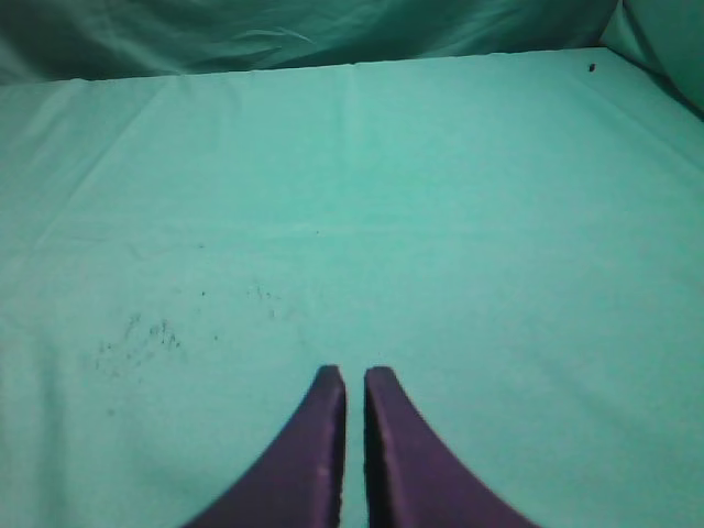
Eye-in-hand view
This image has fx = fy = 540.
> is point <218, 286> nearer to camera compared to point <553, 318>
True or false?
false
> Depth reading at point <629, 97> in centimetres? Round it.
51
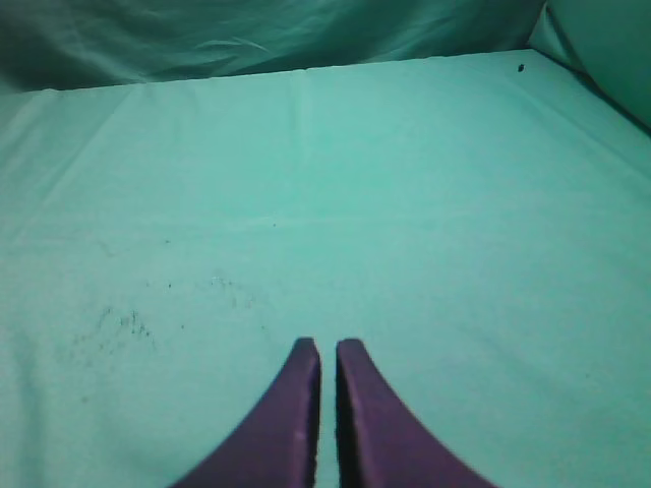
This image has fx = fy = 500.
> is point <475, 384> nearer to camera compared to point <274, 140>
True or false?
true
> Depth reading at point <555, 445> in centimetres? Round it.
23
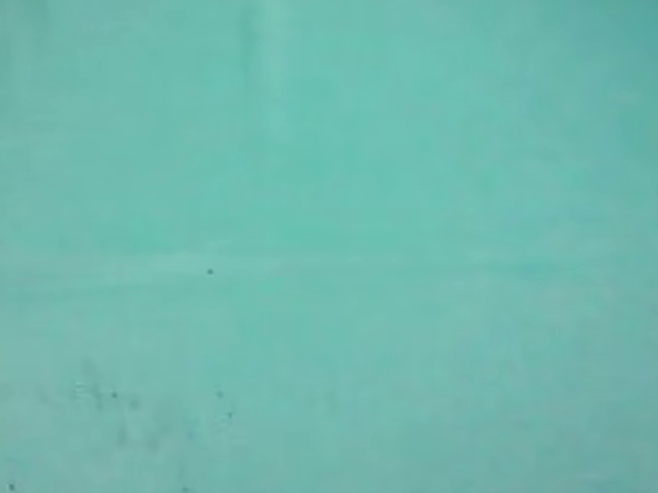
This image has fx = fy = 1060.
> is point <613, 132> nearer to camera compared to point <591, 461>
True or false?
false
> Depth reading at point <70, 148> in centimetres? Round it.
48
